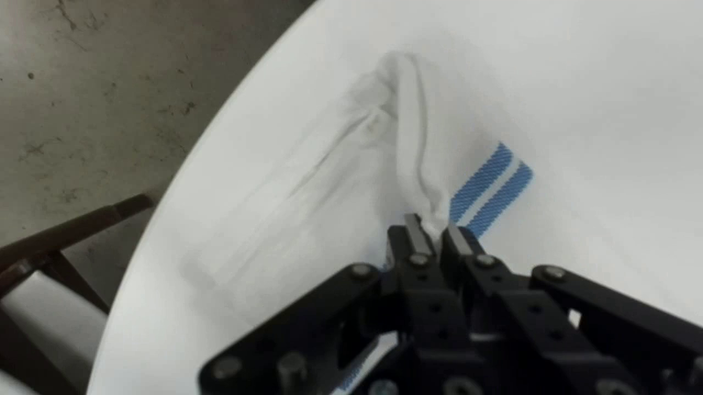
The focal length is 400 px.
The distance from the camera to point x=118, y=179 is 38.4in.
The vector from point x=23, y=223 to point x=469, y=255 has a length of 47.1in.
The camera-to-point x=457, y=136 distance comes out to 8.4in.
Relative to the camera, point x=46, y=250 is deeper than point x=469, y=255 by 18.6in.
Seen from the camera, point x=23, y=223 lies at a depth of 38.7in.
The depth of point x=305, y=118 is 8.7in.
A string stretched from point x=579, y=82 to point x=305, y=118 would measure 6.0in.
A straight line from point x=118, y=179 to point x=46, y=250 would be 15.8in long.
